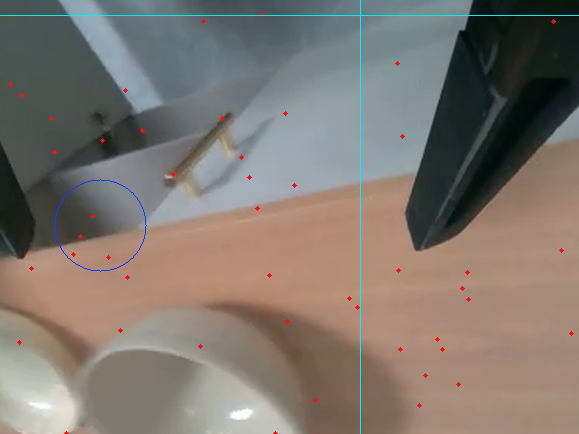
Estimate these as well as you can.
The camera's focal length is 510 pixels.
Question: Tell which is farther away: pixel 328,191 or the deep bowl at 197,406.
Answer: the deep bowl at 197,406

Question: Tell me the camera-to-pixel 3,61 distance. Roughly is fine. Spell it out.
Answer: seventy-nine centimetres

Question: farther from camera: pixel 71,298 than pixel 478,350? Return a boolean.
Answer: true

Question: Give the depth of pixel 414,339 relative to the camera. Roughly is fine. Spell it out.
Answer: twenty-five centimetres

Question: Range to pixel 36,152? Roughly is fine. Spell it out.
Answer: seventy-eight centimetres

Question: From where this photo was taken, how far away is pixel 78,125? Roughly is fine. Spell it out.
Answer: eighty-seven centimetres

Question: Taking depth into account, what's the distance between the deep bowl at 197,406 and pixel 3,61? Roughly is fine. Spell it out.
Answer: seventy-two centimetres

